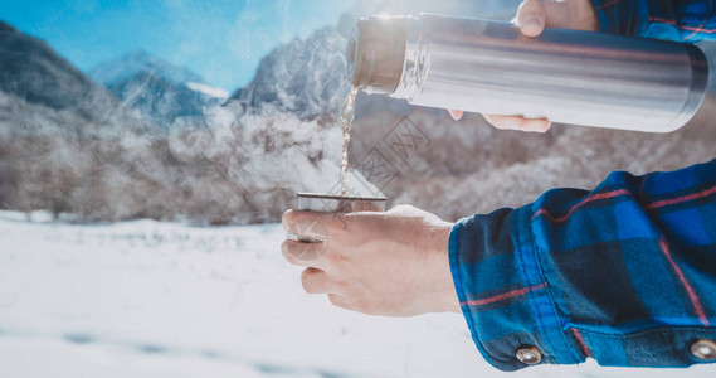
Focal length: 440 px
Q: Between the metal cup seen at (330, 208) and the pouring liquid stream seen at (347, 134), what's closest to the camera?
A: metal cup
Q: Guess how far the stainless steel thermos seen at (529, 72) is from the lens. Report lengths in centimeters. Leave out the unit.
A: 34.2
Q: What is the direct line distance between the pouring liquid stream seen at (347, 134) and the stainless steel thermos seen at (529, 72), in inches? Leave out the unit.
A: 6.2
